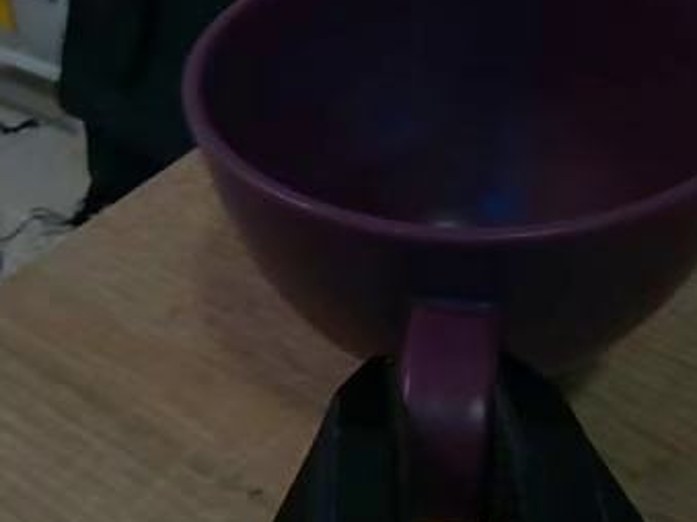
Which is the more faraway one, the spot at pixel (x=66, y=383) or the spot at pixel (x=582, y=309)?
The spot at pixel (x=66, y=383)
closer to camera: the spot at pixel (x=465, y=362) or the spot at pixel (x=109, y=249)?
The spot at pixel (x=465, y=362)
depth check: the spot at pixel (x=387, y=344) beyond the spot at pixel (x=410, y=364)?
Yep
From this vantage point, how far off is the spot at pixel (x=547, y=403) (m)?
~0.089 m
